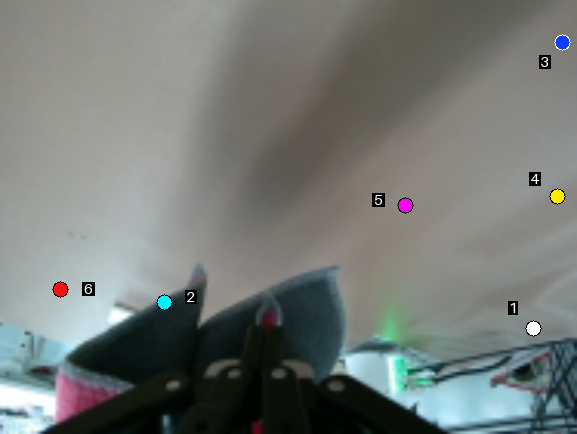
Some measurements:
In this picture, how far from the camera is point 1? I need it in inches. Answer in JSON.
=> {"answer_in": 25.8}
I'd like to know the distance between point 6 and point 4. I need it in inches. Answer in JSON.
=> {"answer_in": 37.6}
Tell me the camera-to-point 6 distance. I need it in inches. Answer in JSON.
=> {"answer_in": 31.4}
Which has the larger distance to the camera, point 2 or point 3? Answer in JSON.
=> {"answer": "point 3"}
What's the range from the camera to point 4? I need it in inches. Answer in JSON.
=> {"answer_in": 16.7}
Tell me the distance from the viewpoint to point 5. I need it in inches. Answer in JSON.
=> {"answer_in": 18.3}
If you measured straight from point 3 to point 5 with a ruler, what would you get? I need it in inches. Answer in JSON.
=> {"answer_in": 9.0}
